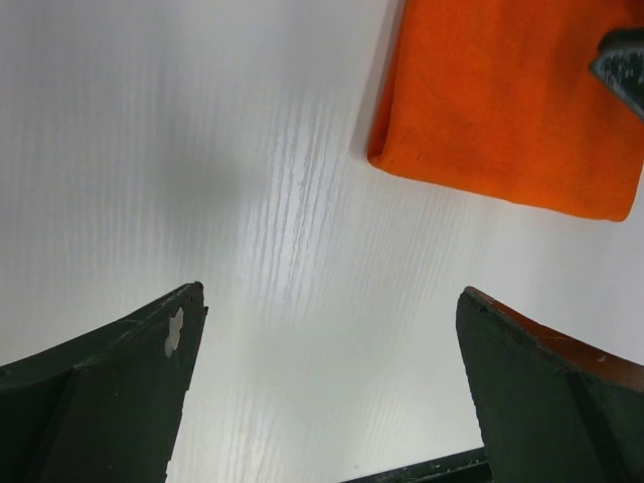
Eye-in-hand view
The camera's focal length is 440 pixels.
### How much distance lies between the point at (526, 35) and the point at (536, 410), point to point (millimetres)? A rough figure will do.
Roughly 219 millimeters in a straight line.

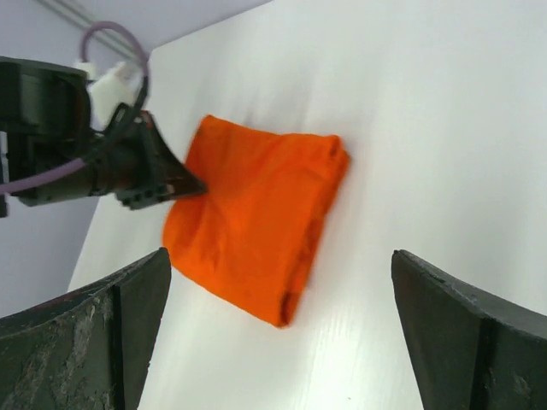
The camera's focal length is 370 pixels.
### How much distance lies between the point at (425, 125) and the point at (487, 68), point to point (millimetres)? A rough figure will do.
Roughly 74 millimeters in a straight line.

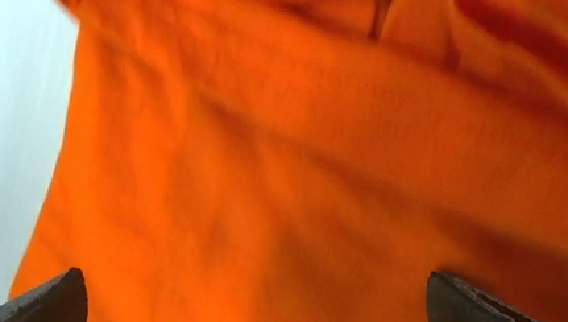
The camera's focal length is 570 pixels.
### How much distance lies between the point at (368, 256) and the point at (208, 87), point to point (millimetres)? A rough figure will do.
Roughly 69 millimeters in a straight line.

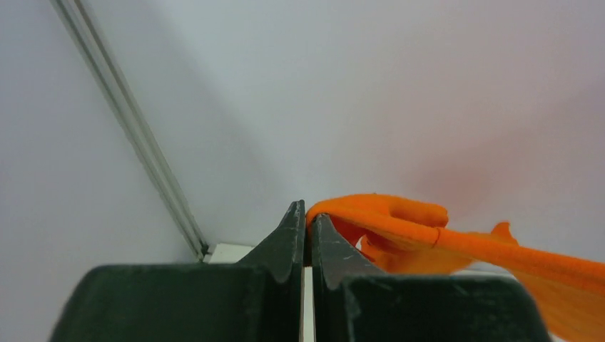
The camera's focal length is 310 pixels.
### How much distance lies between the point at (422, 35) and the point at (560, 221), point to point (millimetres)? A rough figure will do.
Roughly 440 millimeters in a straight line.

